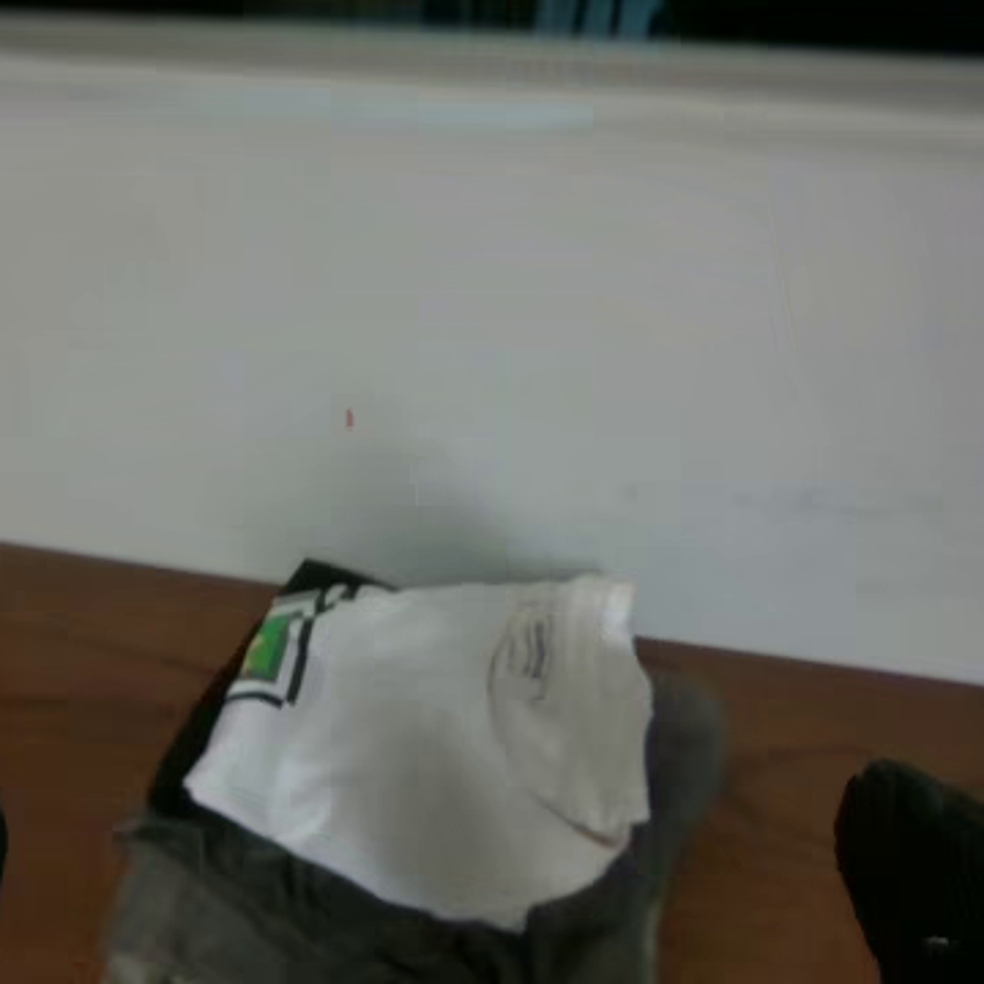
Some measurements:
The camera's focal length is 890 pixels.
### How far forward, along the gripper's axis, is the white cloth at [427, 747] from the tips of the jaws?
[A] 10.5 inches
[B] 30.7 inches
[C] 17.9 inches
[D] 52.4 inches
A

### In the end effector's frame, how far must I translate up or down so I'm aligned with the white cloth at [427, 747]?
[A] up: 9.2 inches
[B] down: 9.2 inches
B

